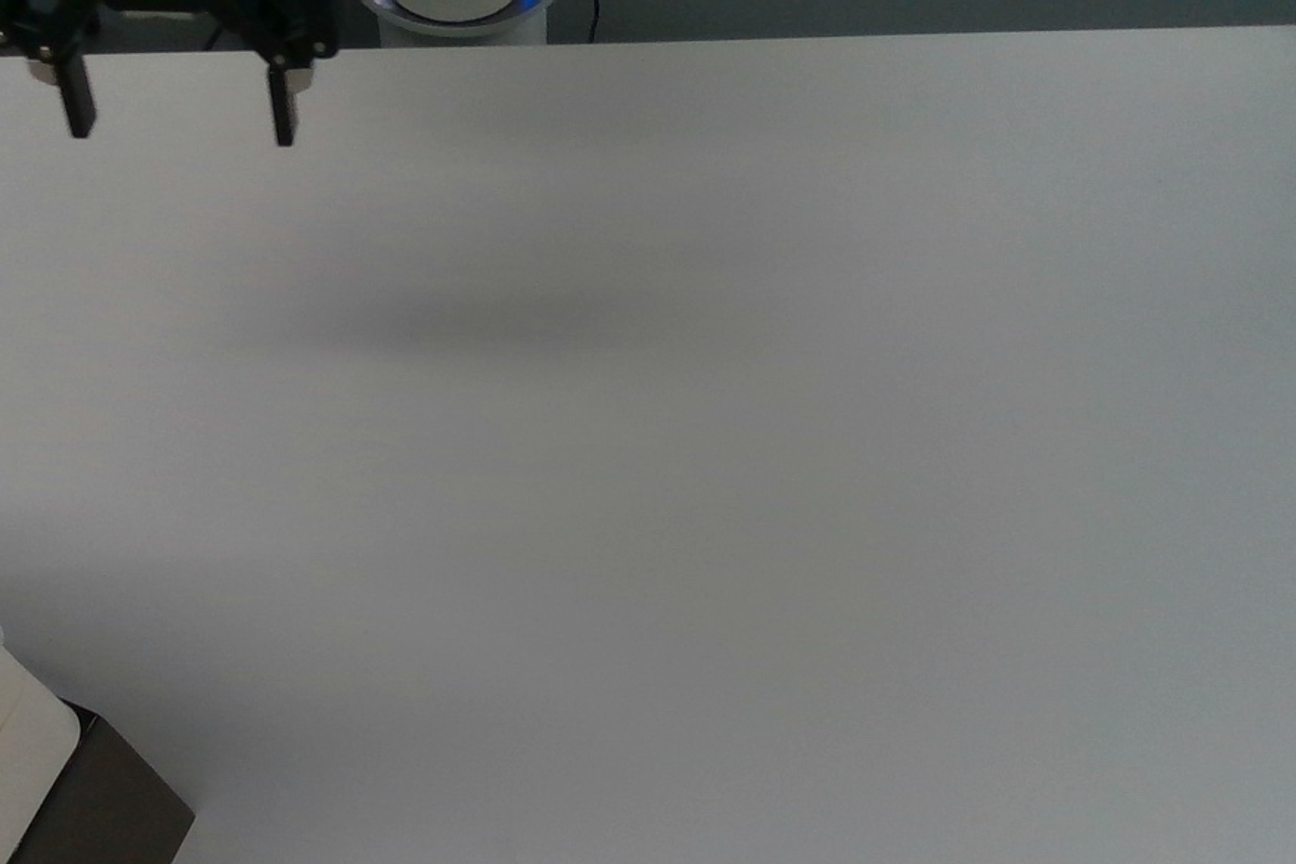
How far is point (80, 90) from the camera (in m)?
0.593
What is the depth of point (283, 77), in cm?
58.2
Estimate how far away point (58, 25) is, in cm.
55.9
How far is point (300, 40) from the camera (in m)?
0.569
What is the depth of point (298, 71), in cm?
59.0
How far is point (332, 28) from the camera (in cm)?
57.0
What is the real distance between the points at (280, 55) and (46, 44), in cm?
10.0
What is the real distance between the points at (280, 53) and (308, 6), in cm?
2.6
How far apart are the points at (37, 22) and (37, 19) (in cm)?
0.2
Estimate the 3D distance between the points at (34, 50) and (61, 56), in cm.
1.1
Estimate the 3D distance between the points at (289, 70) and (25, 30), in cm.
11.2
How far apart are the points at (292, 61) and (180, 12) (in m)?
0.049
